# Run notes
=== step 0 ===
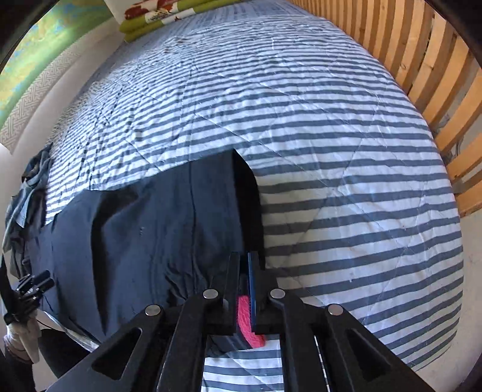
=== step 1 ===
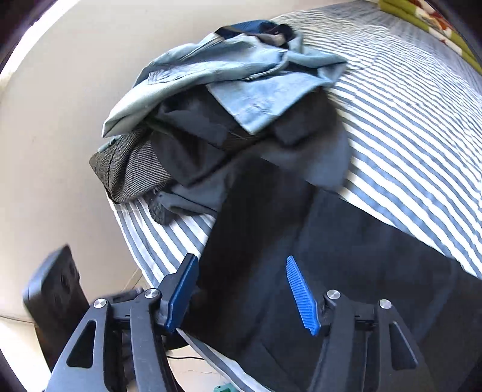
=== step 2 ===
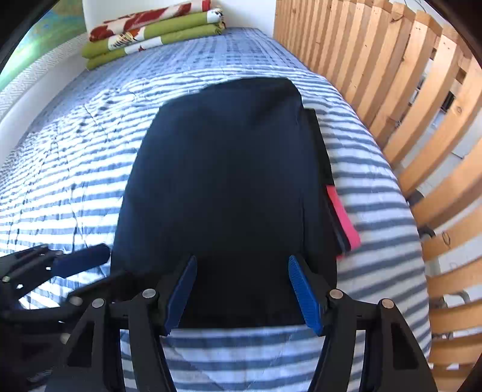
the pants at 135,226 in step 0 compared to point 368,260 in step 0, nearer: Point 368,260 in step 0
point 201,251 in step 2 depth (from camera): 12.5 cm
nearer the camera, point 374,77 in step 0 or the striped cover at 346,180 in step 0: The striped cover at 346,180 in step 0
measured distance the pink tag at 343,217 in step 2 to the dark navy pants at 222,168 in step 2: 10.5 cm
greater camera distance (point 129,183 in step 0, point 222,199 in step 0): Point 129,183 in step 0
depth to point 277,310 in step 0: 7.3 cm
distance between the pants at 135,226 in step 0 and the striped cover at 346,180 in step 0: 24.5 cm
